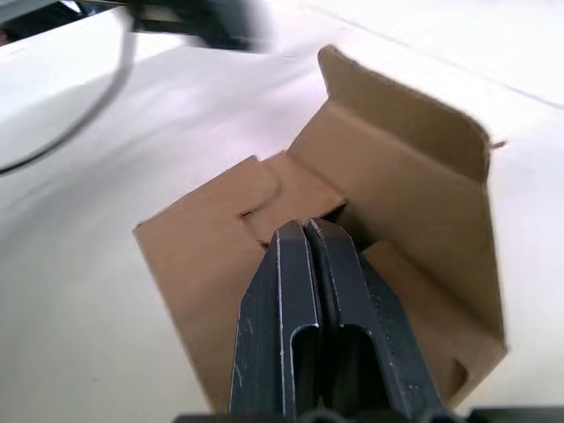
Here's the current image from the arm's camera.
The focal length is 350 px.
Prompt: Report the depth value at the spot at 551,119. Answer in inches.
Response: 8.1 in

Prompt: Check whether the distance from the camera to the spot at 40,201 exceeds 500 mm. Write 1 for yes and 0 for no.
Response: 0

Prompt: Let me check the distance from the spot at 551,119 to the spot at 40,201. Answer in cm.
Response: 33.5 cm

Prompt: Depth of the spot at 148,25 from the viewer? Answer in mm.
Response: 170 mm

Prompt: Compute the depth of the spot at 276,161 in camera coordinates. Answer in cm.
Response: 13.0 cm

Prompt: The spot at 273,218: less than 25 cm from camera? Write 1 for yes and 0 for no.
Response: 1

